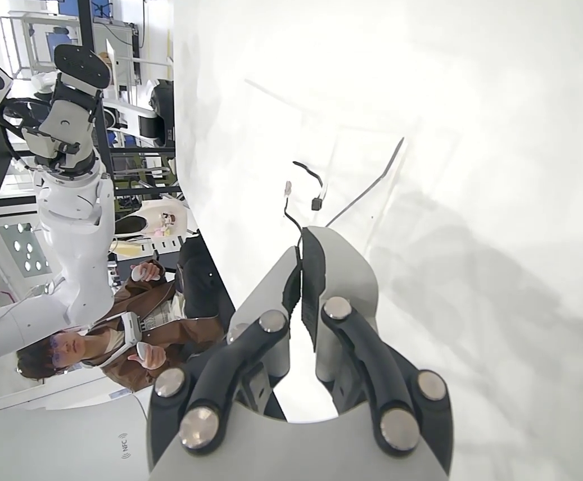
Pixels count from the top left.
Q1. farther from camera: the spot at (178, 303) or the white table seen at (520, 103)?
A1. The spot at (178, 303), by depth.

